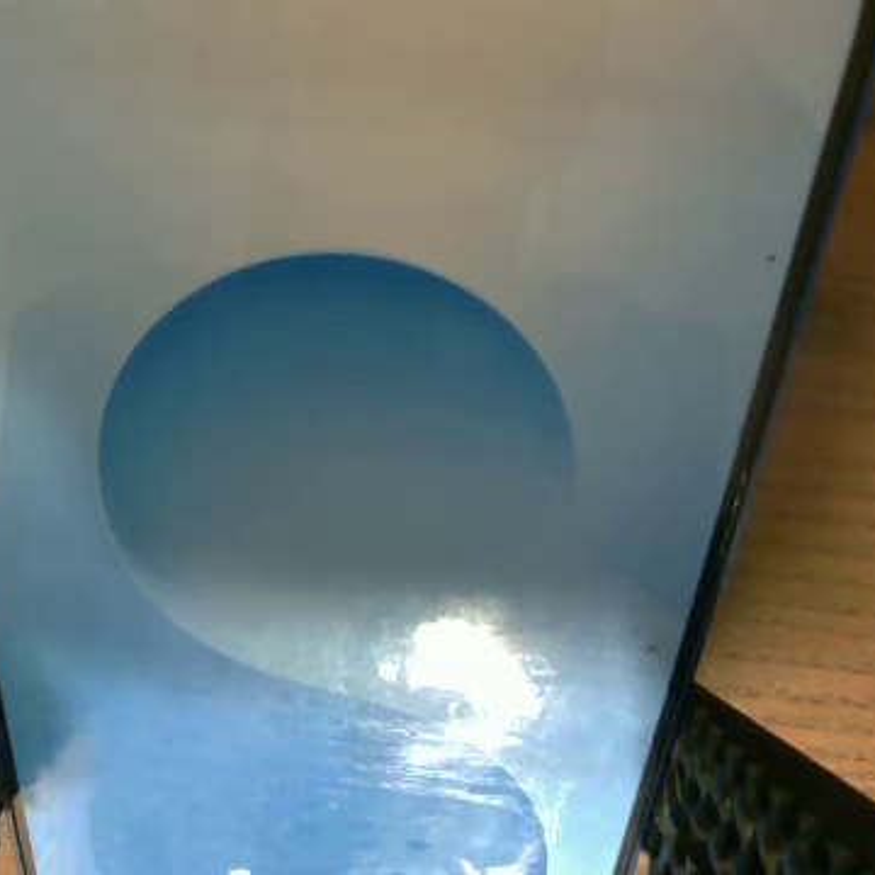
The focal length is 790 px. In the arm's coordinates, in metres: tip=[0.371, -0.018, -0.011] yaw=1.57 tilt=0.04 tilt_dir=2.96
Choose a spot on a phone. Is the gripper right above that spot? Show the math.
Phone: pixel (329, 416)
Spot straight below the gripper: (326, 718)
Offset right in the picture ≈ 0.001 m
Offset up in the picture ≈ 0.043 m
Picture right, in the arm's axes = (cos(yaw), sin(yaw)) = (cos(1.57), sin(1.57)) = (0.001, 1.000)
Picture up, in the arm's axes = (-sin(yaw), cos(yaw)) = (-1.000, 0.001)
Move = offset right × picture right + offset up × picture up = 0.001 × (0.001, 1.000) + 0.043 × (-1.000, 0.001) = (-0.043, 0.001) m
New position = tip + move = (0.371, -0.018) + (-0.043, 0.001) = (0.328, -0.017) m
Length of the move = √((-0.043)² + 0.001²) = 0.043 m
Lined up (within 0.02 m)? 0.043 ≥ 0.02, so no
